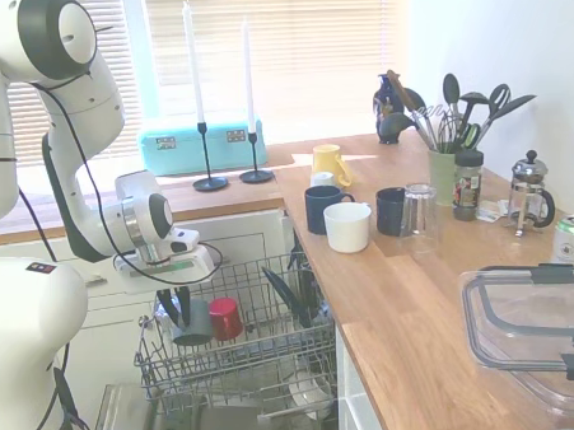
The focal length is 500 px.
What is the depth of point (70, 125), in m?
0.736
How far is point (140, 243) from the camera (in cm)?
91.6
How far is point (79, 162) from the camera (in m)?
0.782
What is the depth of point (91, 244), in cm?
87.5
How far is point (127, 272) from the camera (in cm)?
105.0
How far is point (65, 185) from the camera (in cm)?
80.7
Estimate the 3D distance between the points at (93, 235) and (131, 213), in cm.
7.5
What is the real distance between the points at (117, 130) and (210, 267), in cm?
37.7
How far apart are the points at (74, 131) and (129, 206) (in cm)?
18.8
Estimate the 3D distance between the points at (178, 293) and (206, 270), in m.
0.091
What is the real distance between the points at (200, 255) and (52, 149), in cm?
35.6
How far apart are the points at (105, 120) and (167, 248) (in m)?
0.333
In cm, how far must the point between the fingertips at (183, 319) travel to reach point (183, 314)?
2.4
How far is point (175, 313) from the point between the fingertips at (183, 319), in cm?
2.9
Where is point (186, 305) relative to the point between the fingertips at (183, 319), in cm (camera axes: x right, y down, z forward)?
1.0, -3.4, -1.6
